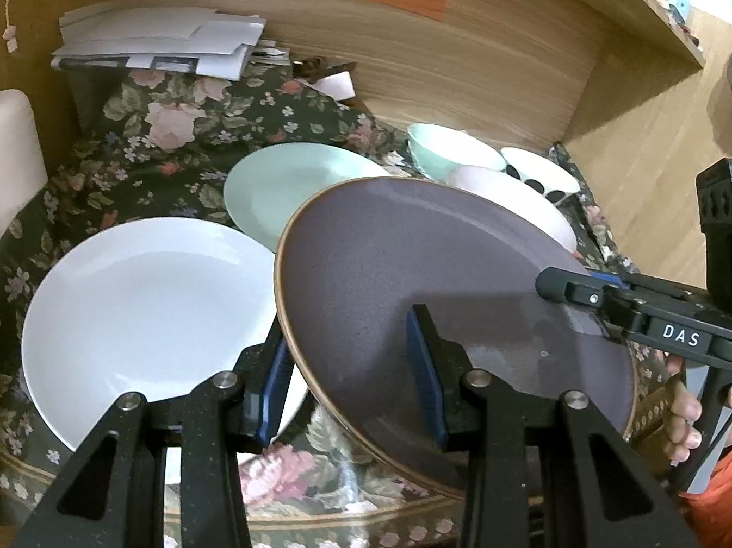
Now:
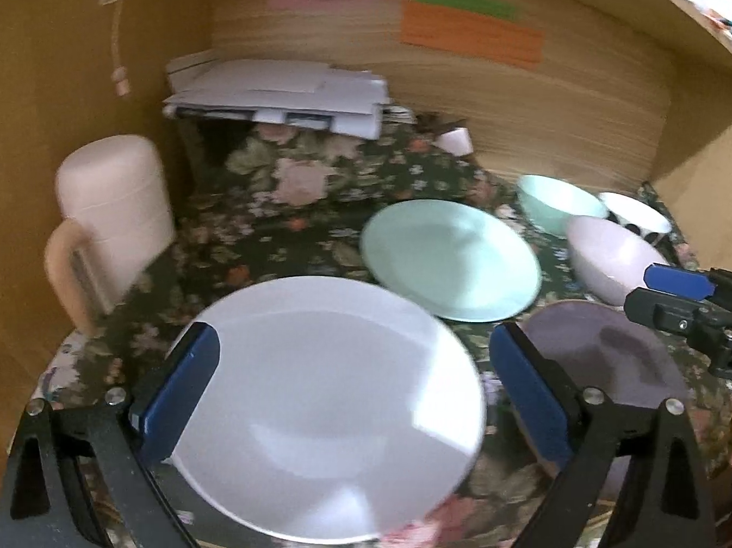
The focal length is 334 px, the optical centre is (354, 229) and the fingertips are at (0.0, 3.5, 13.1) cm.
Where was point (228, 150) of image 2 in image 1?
[107, 98]
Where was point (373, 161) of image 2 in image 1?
[240, 103]
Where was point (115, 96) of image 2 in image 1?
[6, 54]
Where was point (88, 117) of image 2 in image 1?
out of view
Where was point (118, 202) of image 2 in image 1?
out of view
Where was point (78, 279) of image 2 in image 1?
out of view
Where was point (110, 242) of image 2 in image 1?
out of view
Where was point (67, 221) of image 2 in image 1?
out of view
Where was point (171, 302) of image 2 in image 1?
[42, 247]
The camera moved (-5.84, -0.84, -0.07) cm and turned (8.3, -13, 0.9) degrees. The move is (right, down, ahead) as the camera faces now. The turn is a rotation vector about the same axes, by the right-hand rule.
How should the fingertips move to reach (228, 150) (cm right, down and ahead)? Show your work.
In image 1: (107, 98)
Lens distortion: too large to triangulate
Depth ≈ 30.8 cm
Right of the camera ≈ -12.5 cm
Down from the camera ≈ -7.8 cm
From the fingertips = (right, down, depth) - fingertips = (-12.5, -7.8, 30.8) - (0.0, 3.5, 13.1) = (-12.5, -11.3, 17.7) cm
Between the fingers? no
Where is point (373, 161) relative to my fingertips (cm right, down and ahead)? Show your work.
In image 1: (240, 103)
Lens distortion: too large to triangulate
Depth ≈ 32.7 cm
Right of the camera = (x - centre x) × depth / focal length = (373 - 354) × 32.7 / 334 = 1.9 cm
Down from the camera = (y - centre y) × depth / focal length = (161 - 229) × 32.7 / 334 = -6.7 cm
From the fingertips = (right, down, depth) - fingertips = (1.9, -6.7, 32.7) - (0.0, 3.5, 13.1) = (1.9, -10.2, 19.6) cm
Between the fingers? no
